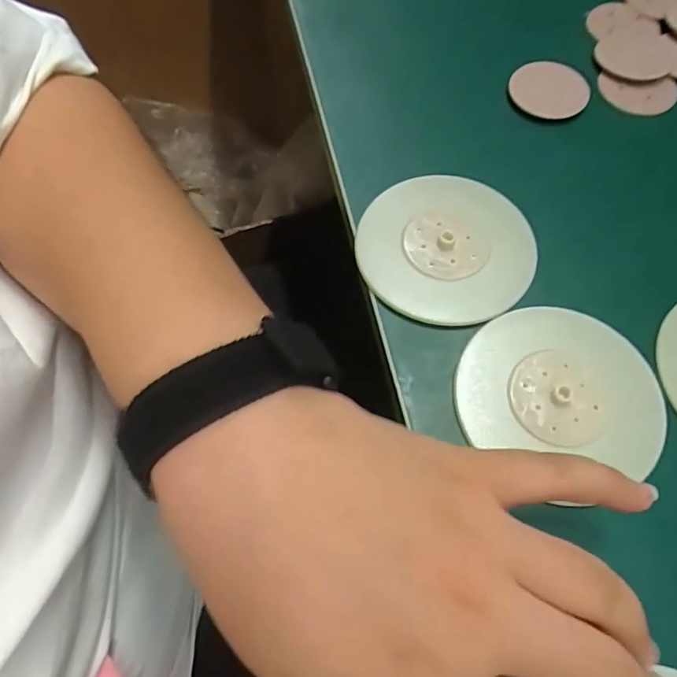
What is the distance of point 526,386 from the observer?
224mm

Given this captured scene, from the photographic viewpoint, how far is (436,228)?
255 mm

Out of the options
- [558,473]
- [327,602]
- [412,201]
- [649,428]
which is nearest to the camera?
[327,602]

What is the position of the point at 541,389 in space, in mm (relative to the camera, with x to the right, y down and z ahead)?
(87, 22, 224)

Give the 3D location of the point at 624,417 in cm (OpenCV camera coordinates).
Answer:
(11.9, 3.3, 21.6)

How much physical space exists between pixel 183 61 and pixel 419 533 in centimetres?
84.1

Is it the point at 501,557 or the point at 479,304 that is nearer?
the point at 501,557

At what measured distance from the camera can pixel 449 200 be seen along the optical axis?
0.261 metres

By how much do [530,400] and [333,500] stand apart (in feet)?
0.378

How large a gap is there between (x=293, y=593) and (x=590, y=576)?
90 millimetres

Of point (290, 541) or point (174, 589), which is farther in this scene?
point (174, 589)

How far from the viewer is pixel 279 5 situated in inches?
25.18

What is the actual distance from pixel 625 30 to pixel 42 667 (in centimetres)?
43.5

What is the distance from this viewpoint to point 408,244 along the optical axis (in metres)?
0.254

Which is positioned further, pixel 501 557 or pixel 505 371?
pixel 505 371

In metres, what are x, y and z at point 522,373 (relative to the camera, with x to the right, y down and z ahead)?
(0.080, 0.015, 0.226)

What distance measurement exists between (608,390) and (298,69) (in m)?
0.659

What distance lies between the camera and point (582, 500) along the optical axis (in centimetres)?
17.0

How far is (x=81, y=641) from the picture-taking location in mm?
218

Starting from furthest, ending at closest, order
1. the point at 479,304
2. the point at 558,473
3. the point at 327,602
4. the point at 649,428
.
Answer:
1. the point at 479,304
2. the point at 649,428
3. the point at 558,473
4. the point at 327,602

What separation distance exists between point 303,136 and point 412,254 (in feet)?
1.986

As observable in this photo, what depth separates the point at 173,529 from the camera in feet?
0.493

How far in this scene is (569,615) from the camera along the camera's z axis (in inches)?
5.97
